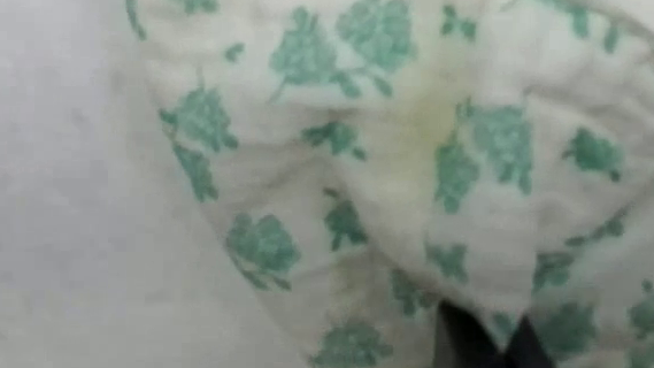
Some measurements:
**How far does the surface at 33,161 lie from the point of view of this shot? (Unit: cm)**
19.8 cm.

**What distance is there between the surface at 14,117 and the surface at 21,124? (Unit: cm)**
0.2 cm.

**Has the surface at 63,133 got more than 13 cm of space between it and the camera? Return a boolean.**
True

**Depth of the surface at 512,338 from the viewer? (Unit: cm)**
14.7 cm.

